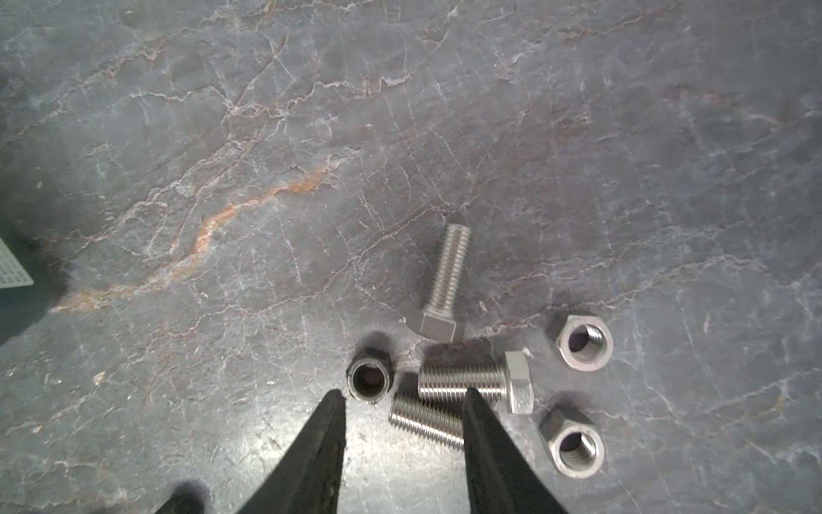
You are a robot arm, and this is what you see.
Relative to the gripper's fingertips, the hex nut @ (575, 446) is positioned 3 inches to the right, 2 inches down and 1 inch forward.
